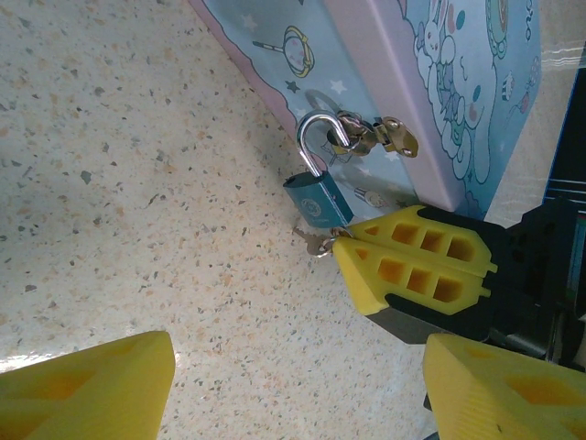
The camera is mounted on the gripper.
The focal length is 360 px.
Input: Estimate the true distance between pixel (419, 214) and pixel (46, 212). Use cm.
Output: 14.4 centimetres
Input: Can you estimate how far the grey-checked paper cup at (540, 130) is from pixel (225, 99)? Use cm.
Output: This image doesn't seem to have a grey-checked paper cup in it.
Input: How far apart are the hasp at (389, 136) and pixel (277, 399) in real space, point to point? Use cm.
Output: 16.6 centimetres
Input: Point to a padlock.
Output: (318, 202)
